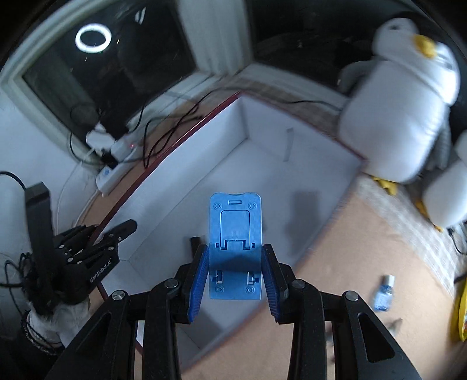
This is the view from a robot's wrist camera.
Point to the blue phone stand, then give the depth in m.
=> 235,234, 0.120 metres
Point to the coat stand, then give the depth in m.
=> I can't see the coat stand here.
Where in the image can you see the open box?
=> 163,187
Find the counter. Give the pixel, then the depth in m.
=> 365,257, 0.209 metres
